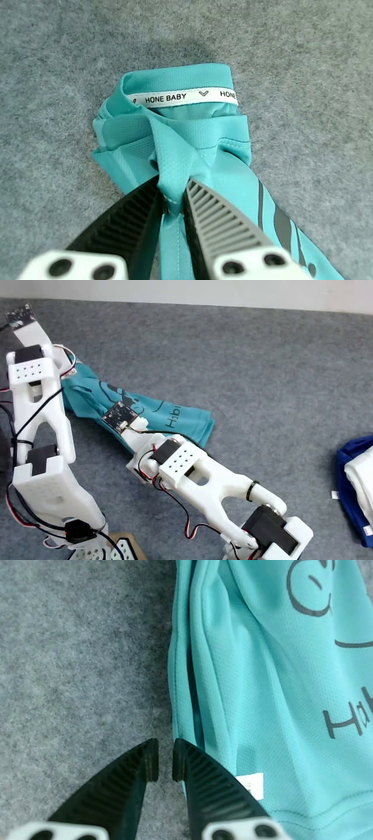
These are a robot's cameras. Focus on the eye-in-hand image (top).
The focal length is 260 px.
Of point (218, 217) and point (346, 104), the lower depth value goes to point (218, 217).
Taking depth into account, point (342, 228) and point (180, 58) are 16.8 centimetres apart.
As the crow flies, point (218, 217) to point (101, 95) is 11.3 centimetres.
